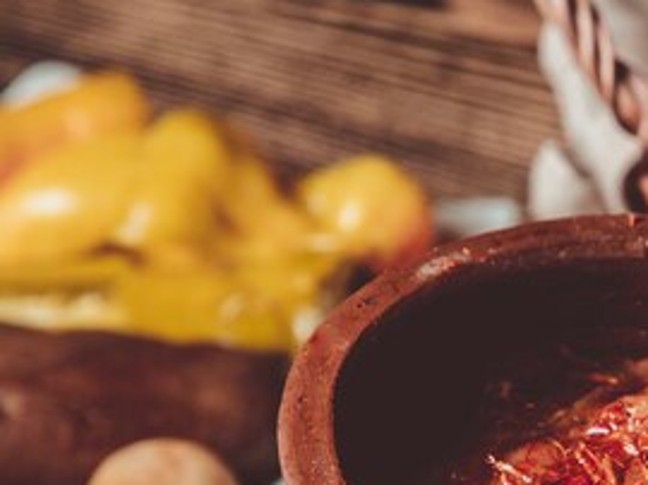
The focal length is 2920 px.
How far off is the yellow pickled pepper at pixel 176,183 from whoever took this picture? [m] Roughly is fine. 0.61 m
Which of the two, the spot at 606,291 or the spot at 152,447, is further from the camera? the spot at 152,447
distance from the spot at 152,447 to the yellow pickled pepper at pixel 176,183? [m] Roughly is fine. 0.09 m
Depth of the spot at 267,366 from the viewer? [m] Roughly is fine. 0.57 m
